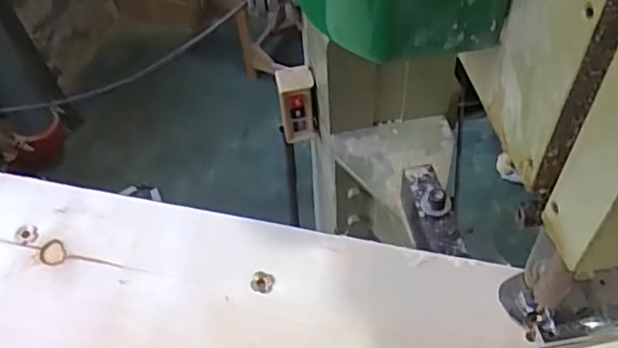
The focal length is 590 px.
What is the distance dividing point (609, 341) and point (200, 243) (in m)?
0.301

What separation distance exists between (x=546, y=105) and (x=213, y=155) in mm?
1651

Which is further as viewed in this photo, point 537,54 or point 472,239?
point 472,239

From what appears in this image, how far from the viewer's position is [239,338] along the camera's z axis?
42.8cm

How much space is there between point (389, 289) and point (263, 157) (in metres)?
1.438

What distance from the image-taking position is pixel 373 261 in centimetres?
44.9

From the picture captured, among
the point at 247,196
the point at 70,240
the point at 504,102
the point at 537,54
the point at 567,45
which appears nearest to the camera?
the point at 567,45

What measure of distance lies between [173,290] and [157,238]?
4.7 centimetres

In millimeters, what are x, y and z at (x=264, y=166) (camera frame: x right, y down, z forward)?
(-139, -24, 1847)

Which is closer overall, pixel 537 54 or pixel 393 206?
pixel 537 54

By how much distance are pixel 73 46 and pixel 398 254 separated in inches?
77.88

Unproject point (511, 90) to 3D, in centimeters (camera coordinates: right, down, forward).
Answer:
(10.1, -4.2, 29.4)

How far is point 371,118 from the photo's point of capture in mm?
771

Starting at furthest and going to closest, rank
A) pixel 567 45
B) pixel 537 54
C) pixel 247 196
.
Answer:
pixel 247 196
pixel 537 54
pixel 567 45

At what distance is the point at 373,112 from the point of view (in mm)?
764

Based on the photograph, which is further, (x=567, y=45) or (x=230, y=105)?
(x=230, y=105)

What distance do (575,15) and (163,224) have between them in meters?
0.348

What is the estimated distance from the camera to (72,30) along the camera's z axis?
209.8 cm

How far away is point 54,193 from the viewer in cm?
49.3

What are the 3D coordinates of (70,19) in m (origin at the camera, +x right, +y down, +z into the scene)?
(-0.834, -0.542, 2.060)

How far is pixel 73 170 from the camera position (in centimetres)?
192.7

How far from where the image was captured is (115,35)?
2.223 metres

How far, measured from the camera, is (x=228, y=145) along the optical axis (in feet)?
6.138
